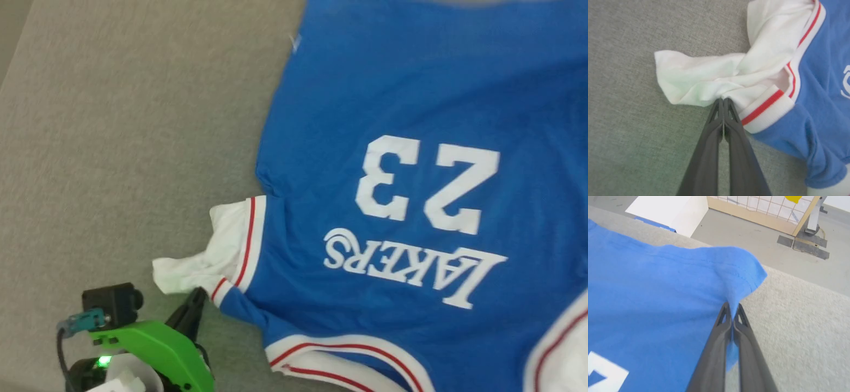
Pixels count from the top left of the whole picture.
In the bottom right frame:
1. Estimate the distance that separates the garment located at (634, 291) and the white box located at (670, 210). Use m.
0.493 m
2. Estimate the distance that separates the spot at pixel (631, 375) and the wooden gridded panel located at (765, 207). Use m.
0.701 m
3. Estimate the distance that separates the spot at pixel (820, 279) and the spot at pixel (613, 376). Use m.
0.702 m
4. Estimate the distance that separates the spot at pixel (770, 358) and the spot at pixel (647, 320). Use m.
0.157 m
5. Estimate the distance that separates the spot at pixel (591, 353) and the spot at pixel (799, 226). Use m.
0.756 m
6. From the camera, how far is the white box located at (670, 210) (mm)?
542 mm
